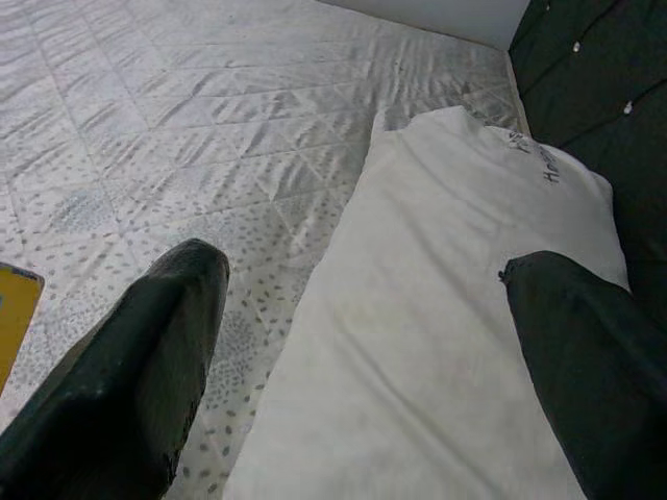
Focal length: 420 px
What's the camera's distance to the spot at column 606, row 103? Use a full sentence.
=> From the lens, the spot at column 606, row 103 is about 63 cm away.
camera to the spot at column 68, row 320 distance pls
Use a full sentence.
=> From where the picture was taken, the spot at column 68, row 320 is about 41 cm away.
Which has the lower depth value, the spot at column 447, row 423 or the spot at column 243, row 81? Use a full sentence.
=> Of the spot at column 447, row 423 and the spot at column 243, row 81, the camera is closer to the spot at column 447, row 423.
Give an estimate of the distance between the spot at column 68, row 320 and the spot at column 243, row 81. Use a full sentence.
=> The direct distance between the spot at column 68, row 320 and the spot at column 243, row 81 works out to 54 cm.
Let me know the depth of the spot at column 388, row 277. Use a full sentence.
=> From the look of it, the spot at column 388, row 277 is 35 cm from the camera.
